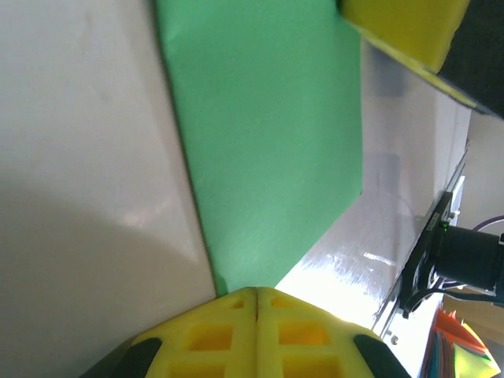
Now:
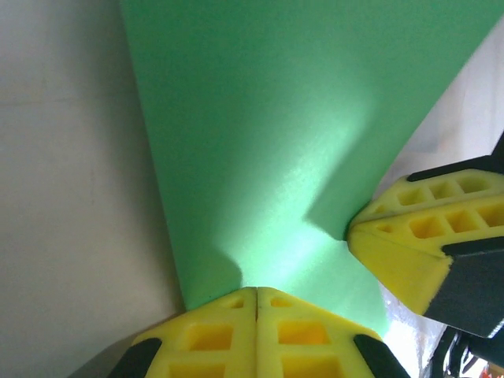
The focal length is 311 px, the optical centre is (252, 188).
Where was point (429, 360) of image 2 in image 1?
[400, 272]
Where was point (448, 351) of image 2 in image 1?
[417, 267]
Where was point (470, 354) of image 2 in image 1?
[436, 274]
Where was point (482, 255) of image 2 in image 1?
out of view
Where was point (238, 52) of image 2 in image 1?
out of view
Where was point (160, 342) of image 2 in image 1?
on the gripper
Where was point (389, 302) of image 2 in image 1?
[370, 177]
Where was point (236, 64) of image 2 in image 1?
out of view
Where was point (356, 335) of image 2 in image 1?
on the gripper
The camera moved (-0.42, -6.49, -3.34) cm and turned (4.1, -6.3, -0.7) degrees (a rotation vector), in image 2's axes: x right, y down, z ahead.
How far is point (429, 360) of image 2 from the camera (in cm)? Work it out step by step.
Same point in image 1: (400, 272)
Lens distortion: small
With the camera's turn undone = (400, 272) rotated by (-4.1, 6.3, 0.7) degrees = (447, 305)
Parallax in y = 305 - 360 = -55 px
Pixels from centre = 305 - 188 = 117 px
Depth = (focal length * move down - pixels from centre * move ahead) / parallax = (311 * (-6.49) - 117 * (-3.34)) / (-55) = (-2018.39 - (-390.78)) / (-55) = -1627.61 / (-55) = 29.6 cm
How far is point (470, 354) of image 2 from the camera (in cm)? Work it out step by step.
Same point in image 1: (436, 274)
Lens distortion: small
With the camera's turn undone = (436, 274) rotated by (-4.1, 6.3, 0.7) degrees = (490, 309)
Parallax in y = 309 - 354 = -45 px
Pixels from centre = 309 - 188 = 121 px
Depth = (focal length * move down - pixels from centre * move ahead) / parallax = (311 * (-6.49) - 121 * (-3.34)) / (-45) = (-2018.39 - (-404.14)) / (-45) = -1614.25 / (-45) = 35.9 cm
